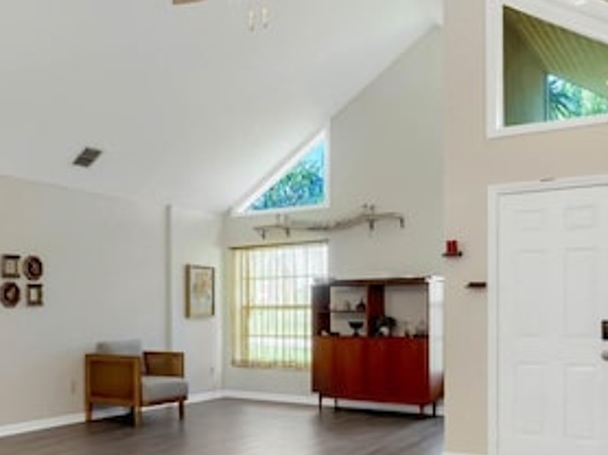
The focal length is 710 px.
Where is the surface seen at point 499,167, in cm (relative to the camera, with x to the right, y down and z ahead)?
(143, -42, 596)

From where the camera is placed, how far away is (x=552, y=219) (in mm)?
5760

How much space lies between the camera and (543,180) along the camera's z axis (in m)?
5.81

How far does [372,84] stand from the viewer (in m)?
9.40

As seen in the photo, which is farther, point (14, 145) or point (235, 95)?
point (235, 95)

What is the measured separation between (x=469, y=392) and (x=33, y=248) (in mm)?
4380

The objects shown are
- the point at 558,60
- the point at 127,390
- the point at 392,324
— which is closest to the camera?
the point at 558,60

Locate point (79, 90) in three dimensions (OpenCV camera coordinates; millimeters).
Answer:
(-2026, -1230, 6358)

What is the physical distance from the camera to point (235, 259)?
10.2 metres

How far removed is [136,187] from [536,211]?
447cm

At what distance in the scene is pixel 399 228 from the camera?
29.7 feet

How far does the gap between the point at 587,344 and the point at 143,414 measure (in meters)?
4.71

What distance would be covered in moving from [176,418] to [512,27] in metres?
5.01

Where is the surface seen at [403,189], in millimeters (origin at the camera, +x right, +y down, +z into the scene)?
(1113, -413, 9078)

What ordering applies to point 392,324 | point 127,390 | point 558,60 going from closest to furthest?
point 558,60
point 127,390
point 392,324

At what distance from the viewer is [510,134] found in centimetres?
597

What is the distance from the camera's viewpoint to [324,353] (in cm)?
876

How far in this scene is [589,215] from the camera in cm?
567

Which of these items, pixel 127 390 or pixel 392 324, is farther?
pixel 392 324

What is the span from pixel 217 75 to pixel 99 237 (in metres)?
2.27

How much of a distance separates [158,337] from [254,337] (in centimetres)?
159

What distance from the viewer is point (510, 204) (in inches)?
232

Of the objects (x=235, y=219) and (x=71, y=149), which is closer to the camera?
(x=71, y=149)
